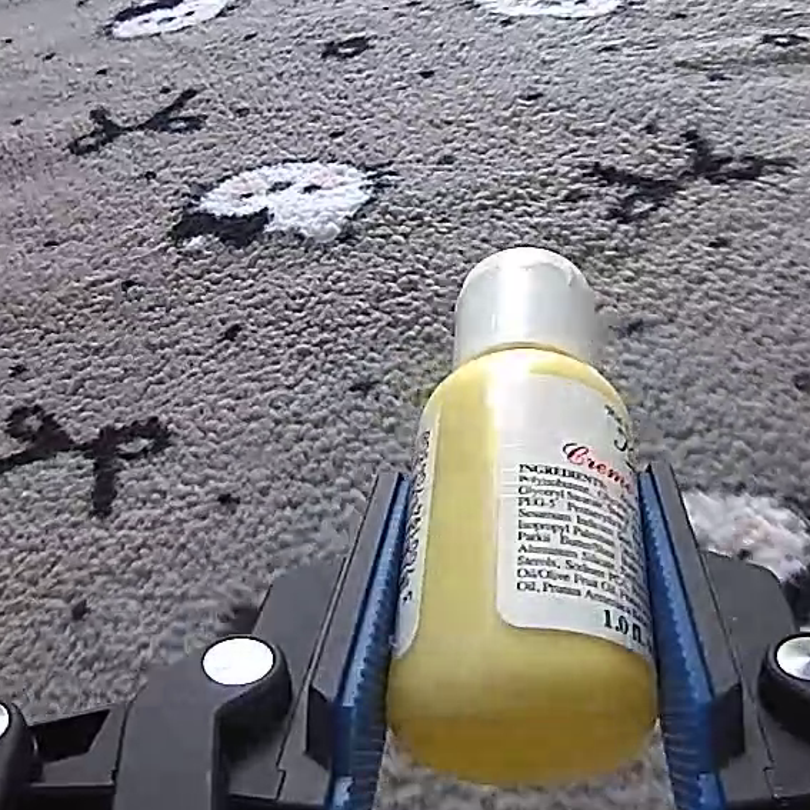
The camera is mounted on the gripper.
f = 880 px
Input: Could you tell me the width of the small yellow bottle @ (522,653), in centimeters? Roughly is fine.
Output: 3
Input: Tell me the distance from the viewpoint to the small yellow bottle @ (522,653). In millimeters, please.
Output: 83
